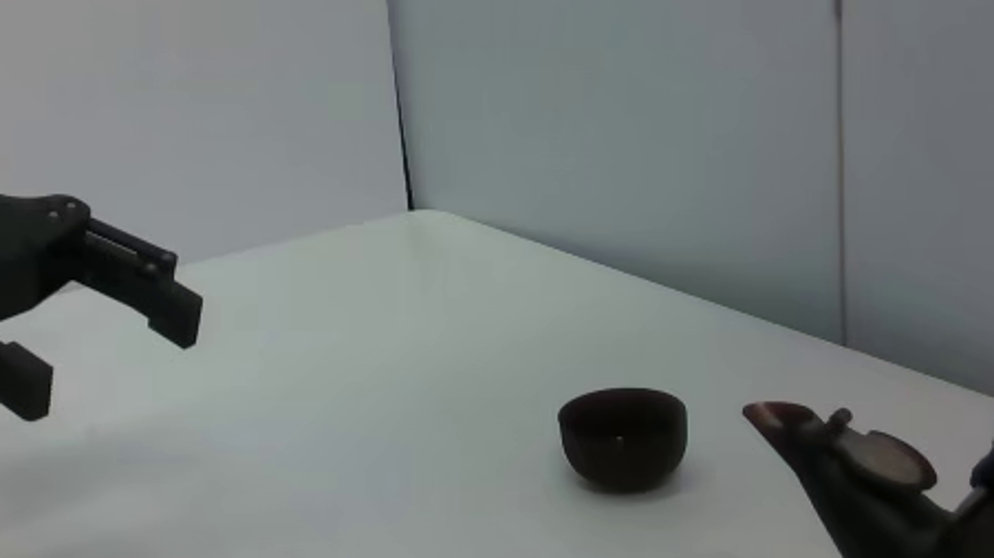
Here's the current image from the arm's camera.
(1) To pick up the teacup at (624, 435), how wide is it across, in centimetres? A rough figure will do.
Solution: 5 cm
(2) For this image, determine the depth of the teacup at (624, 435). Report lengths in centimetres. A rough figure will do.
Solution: 53 cm
